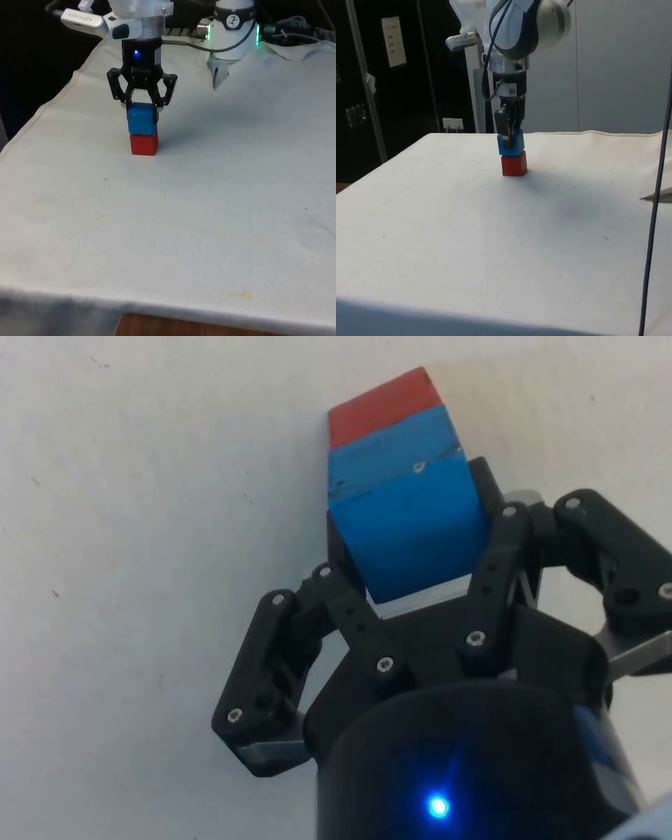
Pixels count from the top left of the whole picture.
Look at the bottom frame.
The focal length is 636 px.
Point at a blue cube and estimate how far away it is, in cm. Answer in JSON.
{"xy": [406, 505], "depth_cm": 20.0}
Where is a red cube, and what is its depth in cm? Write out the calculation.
Position in the image: (380, 404)
Endpoints: (329, 428), (432, 384)
Size in the image = sqrt((432 - 329)**2 + (428 - 384)**2) = 112 px
Real size ~ 4.9 cm
Depth = focal length * real size / size in the image = 636 * 4.9 / 112 = 27.8 cm
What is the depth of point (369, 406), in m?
0.279
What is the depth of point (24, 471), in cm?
32.1
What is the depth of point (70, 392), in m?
0.298
